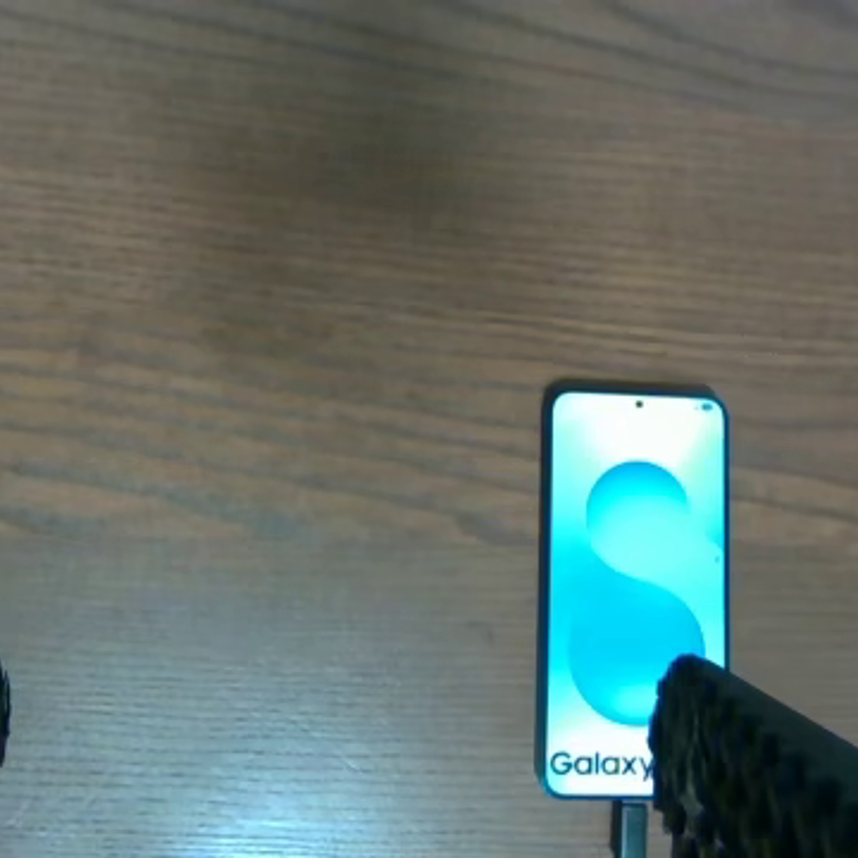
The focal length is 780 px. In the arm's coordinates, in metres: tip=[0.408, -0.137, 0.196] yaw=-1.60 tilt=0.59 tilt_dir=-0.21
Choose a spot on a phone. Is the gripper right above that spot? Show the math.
Phone: at (635, 437)
Going straight down, the gripper lands at: (260, 581)
Error right in the image: about 0.145 m
Error up in the image: about 0.057 m
Image right, in the arm's axes = (cos(yaw), sin(yaw)) = (cos(-1.60), sin(-1.60)) = (-0.029, -1.000)
Image up, in the arm's axes = (-sin(yaw), cos(yaw)) = (1.000, -0.029)
Move = error right * image right + error up * image up = 0.145 * (-0.029, -1.000) + 0.057 * (1.000, -0.029) = (0.053, -0.147) m
Target = tip + move = (0.408, -0.137) + (0.053, -0.147) = (0.461, -0.284) m
Distance to move = sqrt(0.053^2 + (-0.147)^2) = 0.156 m
Lined up (within 0.02 m)? 0.156 >= 0.02, so no
